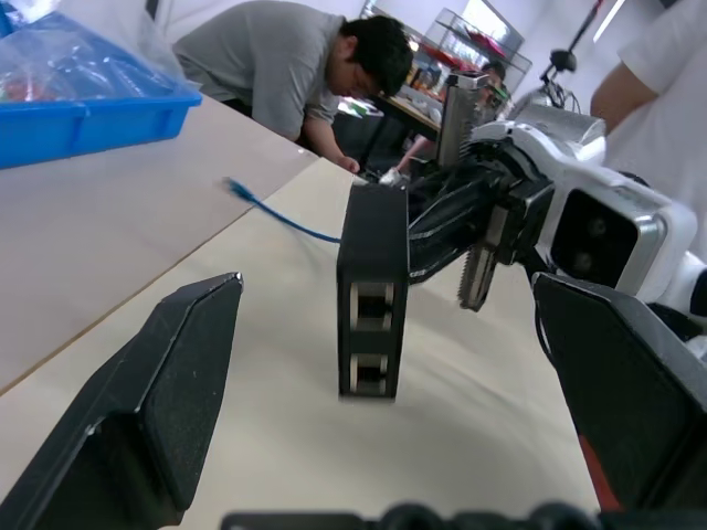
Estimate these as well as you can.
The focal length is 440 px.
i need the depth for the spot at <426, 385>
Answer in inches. 14.3
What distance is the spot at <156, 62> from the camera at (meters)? 0.514
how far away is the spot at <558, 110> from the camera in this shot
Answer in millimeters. 238
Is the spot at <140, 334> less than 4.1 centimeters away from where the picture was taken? nope
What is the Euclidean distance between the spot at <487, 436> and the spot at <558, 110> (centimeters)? 24.5
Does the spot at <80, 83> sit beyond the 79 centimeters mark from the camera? nope
